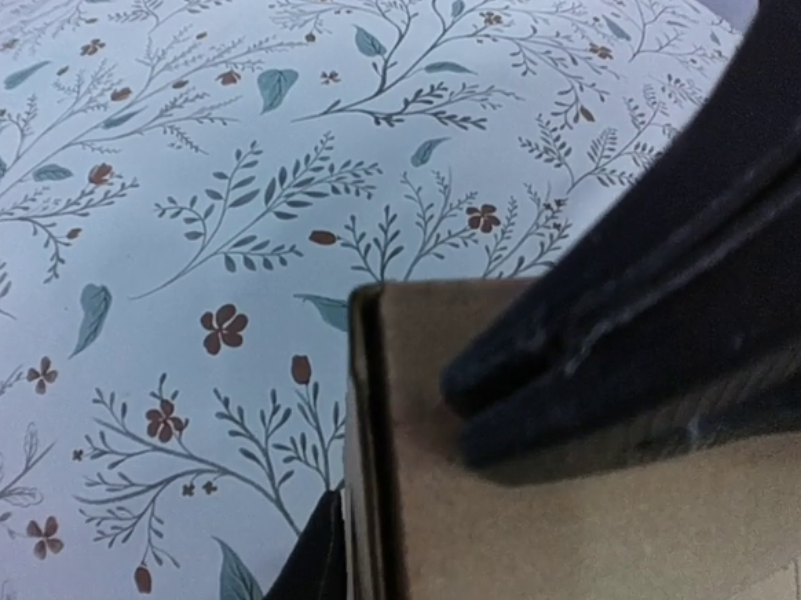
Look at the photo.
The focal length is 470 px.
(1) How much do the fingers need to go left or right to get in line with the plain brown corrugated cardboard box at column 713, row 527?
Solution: right: 4.4 cm
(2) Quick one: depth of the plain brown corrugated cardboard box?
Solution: approximately 4.3 cm
